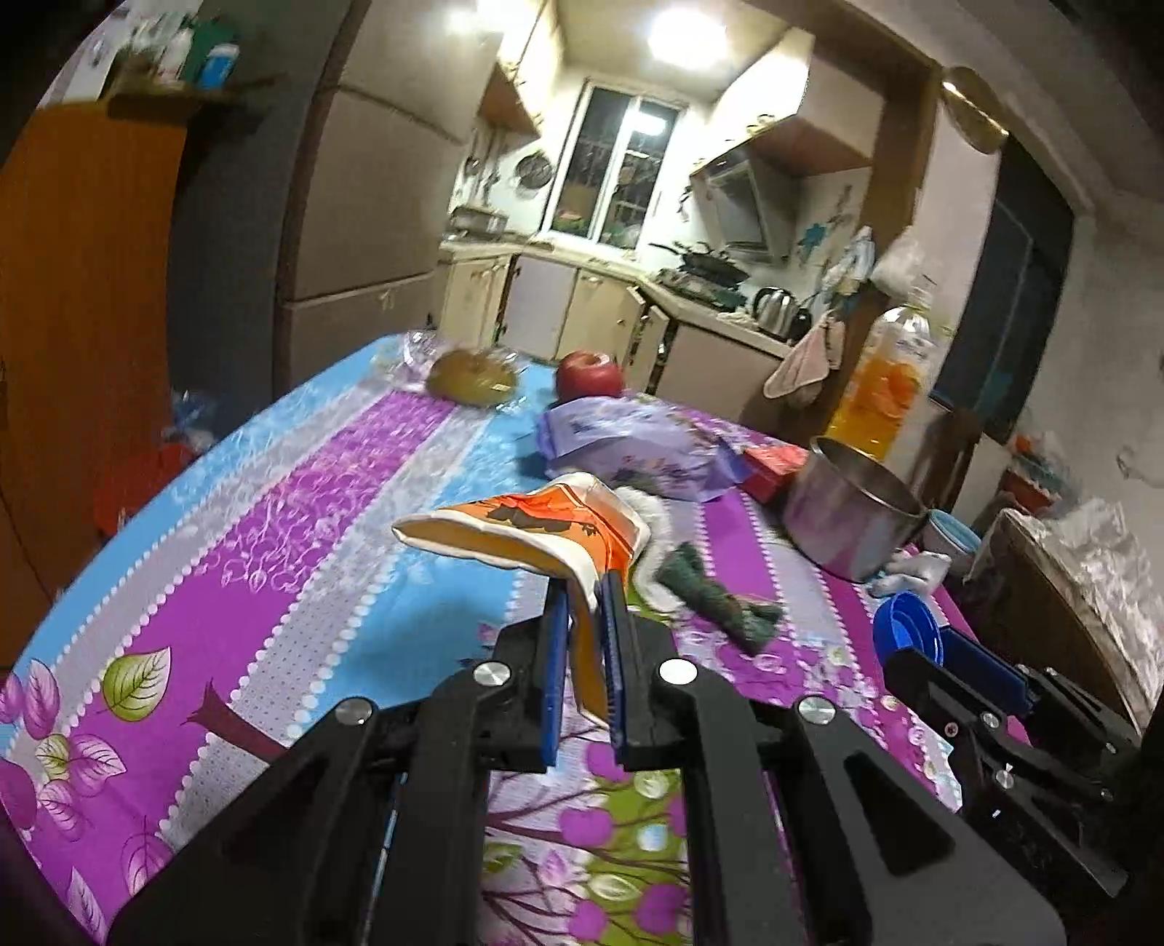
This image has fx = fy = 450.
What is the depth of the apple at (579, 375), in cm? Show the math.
True span ≈ 7.2 cm
Opposite edges: (555, 378), (620, 371)
Span in the image = sqrt((620 - 555)^2 + (378 - 371)^2) = 65 px
Distance = focal length * true span / span in the image = 450 * 7.2 / 65 = 49.8 cm
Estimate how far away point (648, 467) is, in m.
0.372
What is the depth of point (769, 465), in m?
0.442
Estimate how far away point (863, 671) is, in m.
0.268
